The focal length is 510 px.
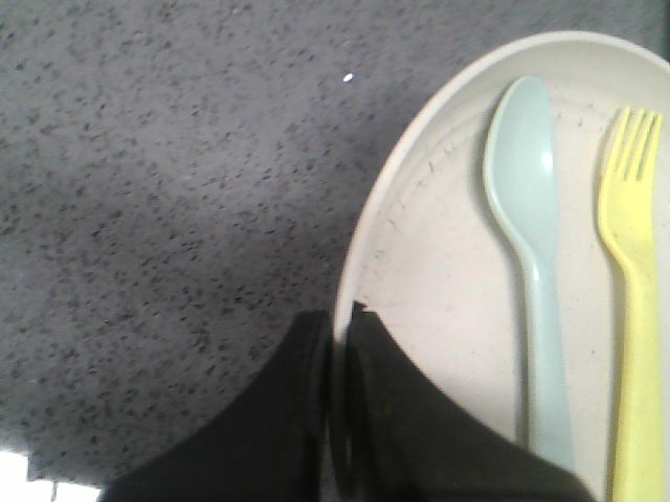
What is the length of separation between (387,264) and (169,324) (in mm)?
89

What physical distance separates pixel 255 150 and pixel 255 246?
0.041 m

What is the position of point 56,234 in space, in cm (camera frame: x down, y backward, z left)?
(0.2, -18.4, 10.0)

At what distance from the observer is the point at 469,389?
0.161 metres

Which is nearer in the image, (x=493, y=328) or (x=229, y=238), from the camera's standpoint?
(x=493, y=328)

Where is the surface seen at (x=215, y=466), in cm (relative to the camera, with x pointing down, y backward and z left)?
(2.8, -6.0, 1.4)

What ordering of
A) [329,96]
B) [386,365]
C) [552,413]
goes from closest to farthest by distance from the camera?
1. [386,365]
2. [552,413]
3. [329,96]

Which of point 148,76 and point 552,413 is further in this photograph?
point 148,76

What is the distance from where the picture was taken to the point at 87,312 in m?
0.181

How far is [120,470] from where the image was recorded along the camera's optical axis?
0.567 ft

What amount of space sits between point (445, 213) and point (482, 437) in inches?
3.95

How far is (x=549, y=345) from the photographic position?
173 mm

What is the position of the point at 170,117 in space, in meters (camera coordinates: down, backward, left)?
(-0.044, -0.208, 0.067)

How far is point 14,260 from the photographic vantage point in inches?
7.02

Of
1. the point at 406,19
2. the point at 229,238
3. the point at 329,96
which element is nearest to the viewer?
the point at 229,238

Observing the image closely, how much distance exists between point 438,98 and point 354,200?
90mm

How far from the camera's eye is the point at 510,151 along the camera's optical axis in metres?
0.171

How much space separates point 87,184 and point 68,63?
0.164ft

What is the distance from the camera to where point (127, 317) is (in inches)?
7.27

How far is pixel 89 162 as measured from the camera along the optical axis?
194mm

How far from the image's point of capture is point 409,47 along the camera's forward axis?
0.253 metres

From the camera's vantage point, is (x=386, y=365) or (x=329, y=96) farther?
(x=329, y=96)

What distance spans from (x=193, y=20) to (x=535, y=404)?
0.201 m
